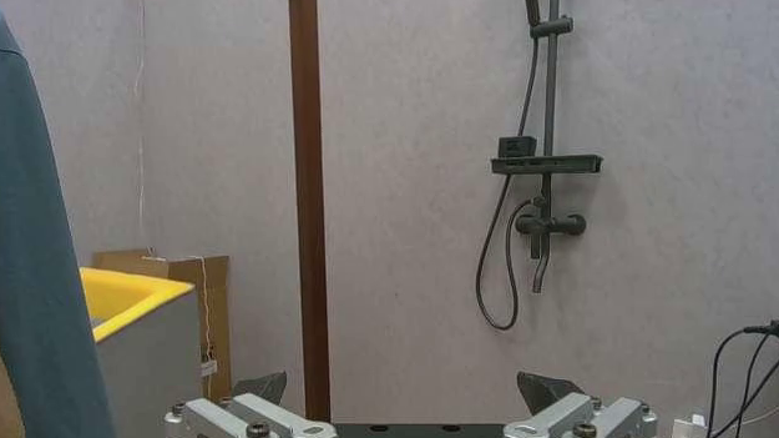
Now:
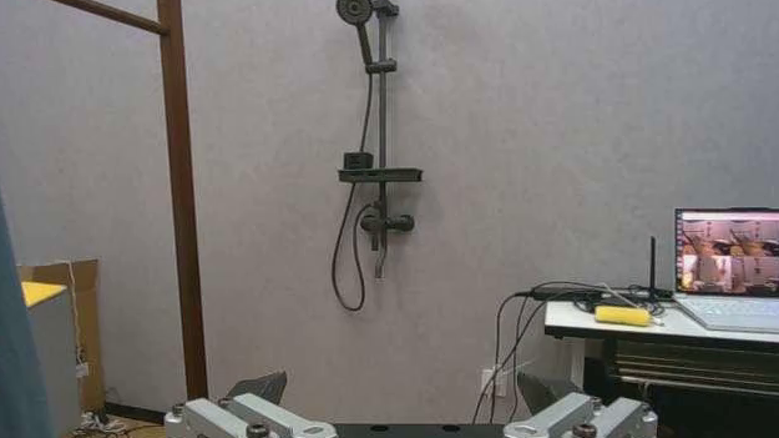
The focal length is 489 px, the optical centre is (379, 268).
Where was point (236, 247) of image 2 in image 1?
[366, 248]
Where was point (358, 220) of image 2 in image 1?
[513, 220]
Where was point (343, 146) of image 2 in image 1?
[496, 130]
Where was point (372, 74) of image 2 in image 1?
[538, 38]
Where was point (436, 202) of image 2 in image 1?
[619, 199]
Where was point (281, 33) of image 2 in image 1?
[425, 0]
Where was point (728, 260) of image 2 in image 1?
out of view
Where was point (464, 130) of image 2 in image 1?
[664, 103]
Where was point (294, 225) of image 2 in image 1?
[433, 224]
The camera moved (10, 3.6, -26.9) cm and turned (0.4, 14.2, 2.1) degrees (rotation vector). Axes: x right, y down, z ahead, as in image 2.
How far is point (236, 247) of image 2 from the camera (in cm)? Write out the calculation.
In image 1: (366, 248)
Lens distortion: small
With the camera's turn undone = (366, 248) rotated by (-0.4, -14.2, -2.1) degrees = (241, 254)
Parallax in y = 254 − 247 = 7 px, too small to triangulate
Estimated depth ≈ 198.7 cm
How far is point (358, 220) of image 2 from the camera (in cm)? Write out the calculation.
In image 1: (513, 220)
Lens distortion: small
With the camera's turn undone = (513, 220) rotated by (-0.4, -14.2, -2.1) degrees = (387, 223)
Parallax in x = 387 − 358 = 29 px
Pixels from centre = 387 − 379 = 8 px
Depth = (focal length × move right − pixels from centre × move ahead) ÷ parallax = (489 × 10 − 8 × (-26.9)) ÷ 29 = (4890 − (-215.2)) ÷ 29 = 5105.2 ÷ 29 = 176.0 cm
